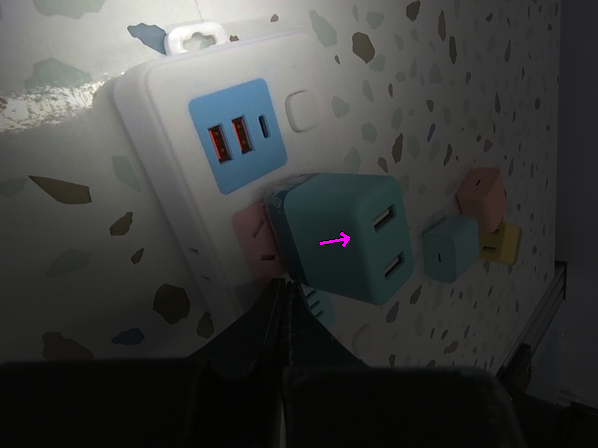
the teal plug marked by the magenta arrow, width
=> 4.0 centimeters
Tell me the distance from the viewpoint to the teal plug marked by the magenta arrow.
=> 11.3 centimeters
